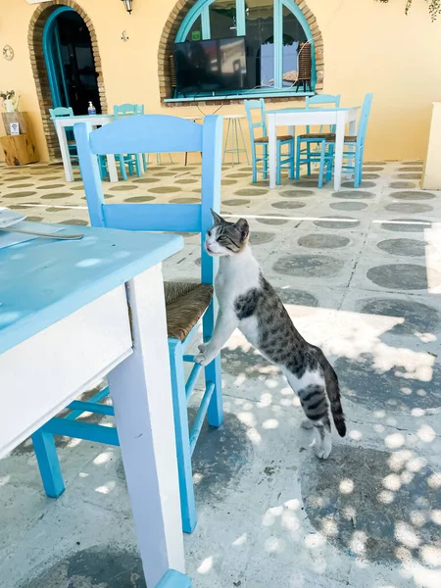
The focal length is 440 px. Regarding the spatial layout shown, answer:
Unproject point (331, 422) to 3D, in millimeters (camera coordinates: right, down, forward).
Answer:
(364, 422, 1458)

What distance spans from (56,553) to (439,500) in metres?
0.98

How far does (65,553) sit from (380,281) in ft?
6.79

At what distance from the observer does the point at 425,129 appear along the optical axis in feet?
21.5

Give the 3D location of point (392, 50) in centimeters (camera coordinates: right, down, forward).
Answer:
(243, -344, 629)

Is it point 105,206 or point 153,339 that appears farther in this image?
point 105,206

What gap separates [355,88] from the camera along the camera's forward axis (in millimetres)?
6609

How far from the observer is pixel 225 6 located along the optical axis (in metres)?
7.23

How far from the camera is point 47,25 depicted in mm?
8227

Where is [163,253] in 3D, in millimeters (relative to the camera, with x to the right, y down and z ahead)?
(-82, -58, 636)

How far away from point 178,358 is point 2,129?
31.8 feet

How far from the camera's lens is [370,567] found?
1.00m

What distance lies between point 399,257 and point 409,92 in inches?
184

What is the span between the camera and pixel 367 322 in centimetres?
209

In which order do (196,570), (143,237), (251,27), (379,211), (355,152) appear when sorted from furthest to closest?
1. (251,27)
2. (355,152)
3. (379,211)
4. (196,570)
5. (143,237)

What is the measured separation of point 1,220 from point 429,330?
1.83 m

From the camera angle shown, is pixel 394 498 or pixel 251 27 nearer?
pixel 394 498

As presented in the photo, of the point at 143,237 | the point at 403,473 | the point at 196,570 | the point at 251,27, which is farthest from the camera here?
the point at 251,27

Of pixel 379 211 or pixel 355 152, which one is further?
pixel 355 152

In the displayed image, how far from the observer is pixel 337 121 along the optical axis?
4.60m

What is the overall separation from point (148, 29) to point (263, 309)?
25.0ft

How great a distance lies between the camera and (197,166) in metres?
7.36

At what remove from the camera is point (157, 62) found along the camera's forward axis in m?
7.47
